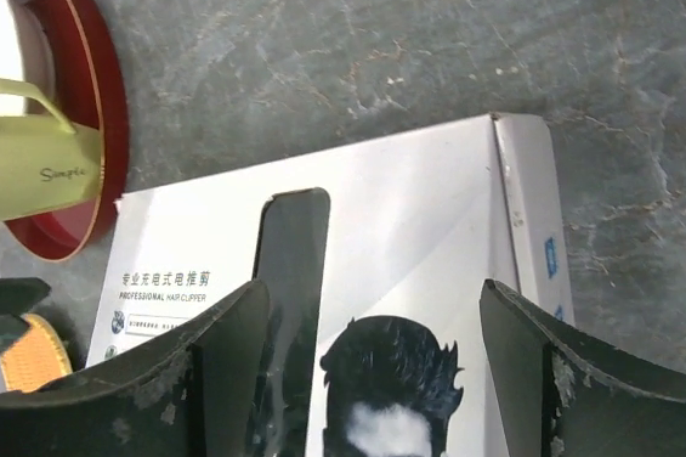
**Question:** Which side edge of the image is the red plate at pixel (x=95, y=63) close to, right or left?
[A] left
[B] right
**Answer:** A

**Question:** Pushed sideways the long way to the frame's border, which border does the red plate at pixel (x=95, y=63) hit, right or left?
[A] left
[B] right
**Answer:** B

